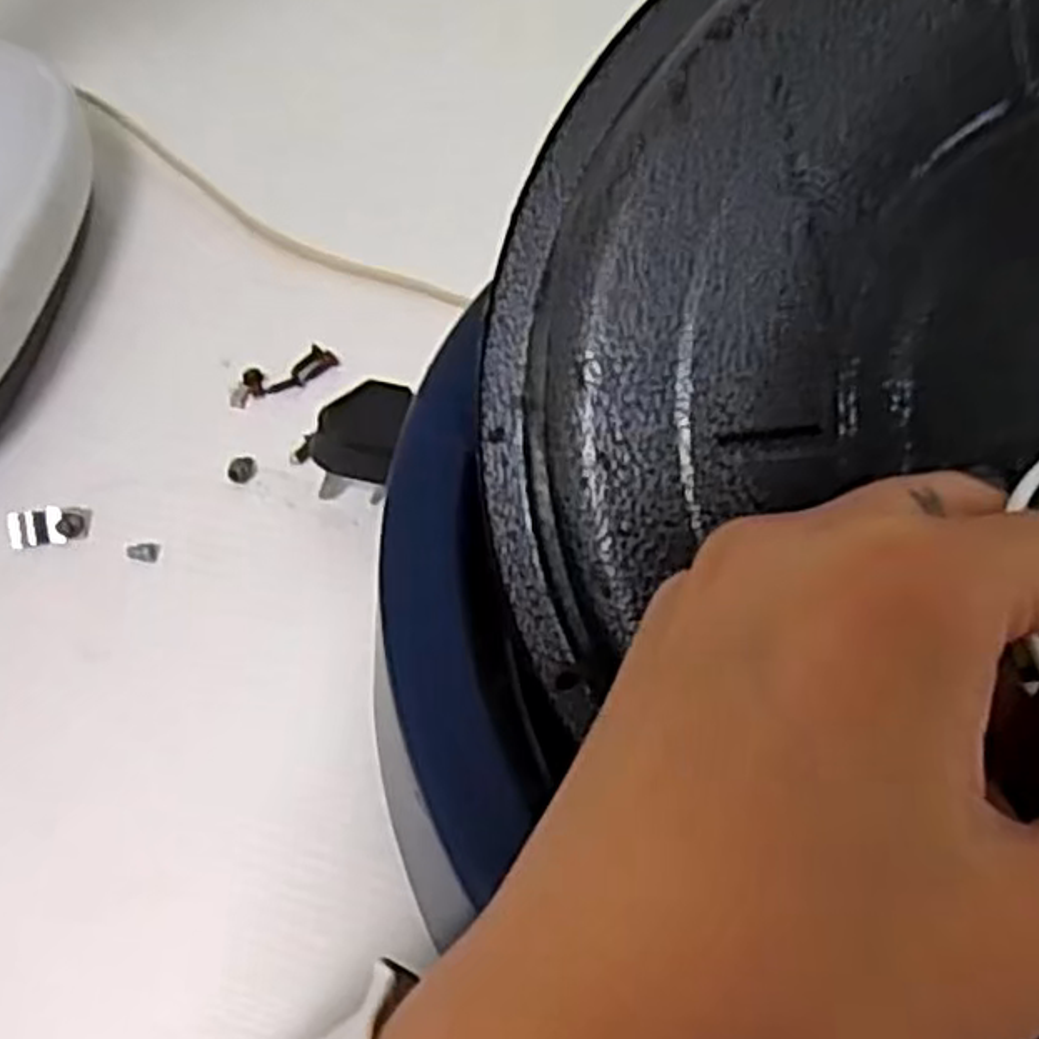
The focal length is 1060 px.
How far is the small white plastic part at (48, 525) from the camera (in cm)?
32.6
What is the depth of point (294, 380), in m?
0.359
